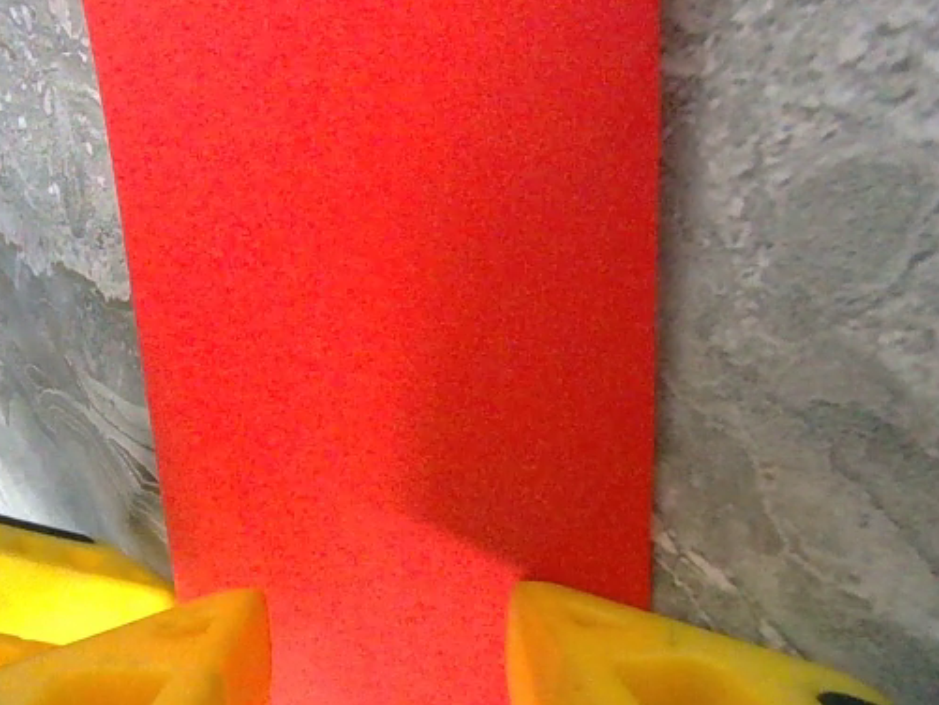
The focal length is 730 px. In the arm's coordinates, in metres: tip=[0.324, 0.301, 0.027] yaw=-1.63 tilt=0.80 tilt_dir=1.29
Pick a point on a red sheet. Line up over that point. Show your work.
Red sheet: at (381, 102)
Going straight down, the gripper lands at: (443, 587)
Offset right in the image: about -0.008 m
Offset up in the image: about 0.064 m
Image right, in the arm's axes = (cos(yaw), sin(yaw)) = (cos(-1.63), sin(-1.63)) = (-0.059, -0.998)
Image up, in the arm's axes = (-sin(yaw), cos(yaw)) = (0.998, -0.059)
Move = offset right * image right + offset up * image up = -0.008 * (-0.059, -0.998) + 0.064 * (0.998, -0.059) = (0.064, 0.004) m
Target = tip + move = (0.324, 0.301) + (0.064, 0.004) = (0.388, 0.305) m
Distance to move = sqrt(0.064^2 + 0.004^2) = 0.064 m
Already lined up (within 0.02 m)? 0.064 >= 0.02, so no
